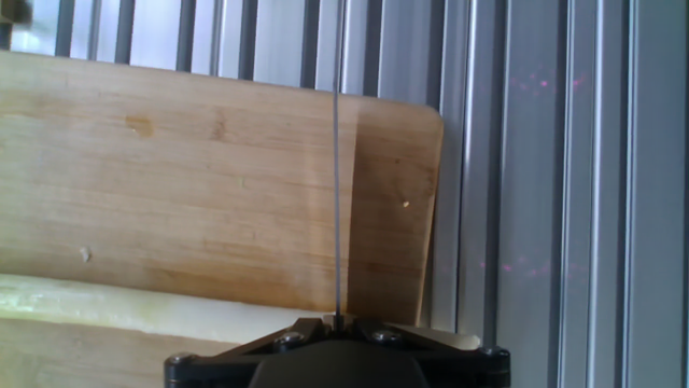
<question>Find the depth of pixel column 250, row 52.</question>
<answer>Looking through the camera, pixel column 250, row 52 is about 307 mm away.</answer>
<question>From the camera, how far is the thin blade near column 337, row 216?</question>
<answer>Measured from the camera, the thin blade near column 337, row 216 is 281 mm away.</answer>
<question>Find the distance between the thin blade near column 337, row 216 and pixel column 461, row 294.</question>
<answer>The thin blade near column 337, row 216 and pixel column 461, row 294 are 89 mm apart.</answer>
<question>Compute the depth of pixel column 572, row 174 in camera coordinates.</question>
<answer>The image puts pixel column 572, row 174 at a depth of 296 mm.</answer>
